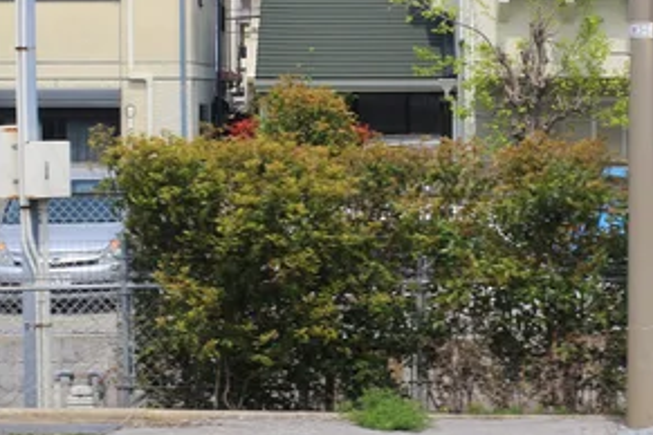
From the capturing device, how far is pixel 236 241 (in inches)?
484

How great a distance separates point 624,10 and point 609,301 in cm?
1371

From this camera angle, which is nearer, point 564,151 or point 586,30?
point 564,151

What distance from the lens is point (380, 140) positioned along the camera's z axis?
13241 millimetres

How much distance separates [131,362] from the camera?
1302 centimetres

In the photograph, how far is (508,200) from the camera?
12777 mm

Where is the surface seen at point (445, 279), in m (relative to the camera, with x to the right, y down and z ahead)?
(0.97, 0.50, 12.84)

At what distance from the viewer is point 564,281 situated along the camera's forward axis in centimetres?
1281

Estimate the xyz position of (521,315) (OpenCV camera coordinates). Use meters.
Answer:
(1.61, 0.80, 12.95)

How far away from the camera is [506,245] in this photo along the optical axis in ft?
42.2

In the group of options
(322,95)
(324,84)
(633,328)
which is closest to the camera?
(633,328)

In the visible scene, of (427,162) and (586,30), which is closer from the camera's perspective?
(427,162)

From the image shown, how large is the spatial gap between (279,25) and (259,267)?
1630 cm

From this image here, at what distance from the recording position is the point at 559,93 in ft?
80.9

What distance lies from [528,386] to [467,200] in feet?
5.40

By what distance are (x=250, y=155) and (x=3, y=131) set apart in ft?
7.87

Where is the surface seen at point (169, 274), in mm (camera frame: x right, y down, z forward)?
(-1278, 465, 12719)

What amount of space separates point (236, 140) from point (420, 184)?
1.55 meters

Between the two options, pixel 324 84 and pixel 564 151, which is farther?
pixel 324 84

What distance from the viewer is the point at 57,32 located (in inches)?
1072

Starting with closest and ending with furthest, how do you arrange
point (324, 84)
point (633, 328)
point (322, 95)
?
1. point (633, 328)
2. point (322, 95)
3. point (324, 84)

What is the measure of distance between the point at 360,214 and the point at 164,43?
50.3ft

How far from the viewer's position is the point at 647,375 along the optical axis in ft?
38.5
